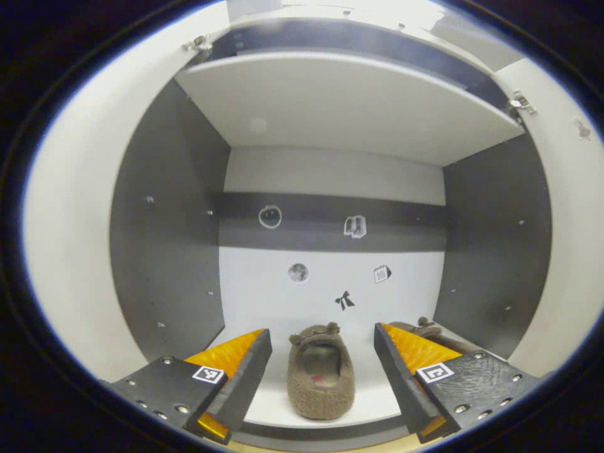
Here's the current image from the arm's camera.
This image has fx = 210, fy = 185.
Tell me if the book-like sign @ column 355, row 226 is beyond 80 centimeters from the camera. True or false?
false
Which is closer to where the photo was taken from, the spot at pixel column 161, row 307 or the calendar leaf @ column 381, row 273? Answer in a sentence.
In the depth comparison of the spot at pixel column 161, row 307 and the calendar leaf @ column 381, row 273, the closer one is the spot at pixel column 161, row 307.
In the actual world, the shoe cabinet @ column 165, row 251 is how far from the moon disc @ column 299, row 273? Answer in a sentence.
Measured in 3D, the distance from the shoe cabinet @ column 165, row 251 to the moon disc @ column 299, row 273 is 25.3 centimeters.
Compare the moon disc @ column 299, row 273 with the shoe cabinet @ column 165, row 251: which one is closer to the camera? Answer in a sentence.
Comparing the moon disc @ column 299, row 273 with the shoe cabinet @ column 165, row 251, the nearer to the camera is the shoe cabinet.
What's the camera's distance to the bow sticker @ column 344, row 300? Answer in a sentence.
In camera coordinates, the bow sticker @ column 344, row 300 has a depth of 38.6 centimeters.
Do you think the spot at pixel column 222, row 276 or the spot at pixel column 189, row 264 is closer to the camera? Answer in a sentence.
Weighing the spot at pixel column 222, row 276 against the spot at pixel column 189, row 264 for camera distance, the nearer is the spot at pixel column 189, row 264.
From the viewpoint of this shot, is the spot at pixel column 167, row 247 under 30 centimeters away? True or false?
true
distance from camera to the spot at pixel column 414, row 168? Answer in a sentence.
The distance between the camera and the spot at pixel column 414, row 168 comes out to 39.9 centimeters.
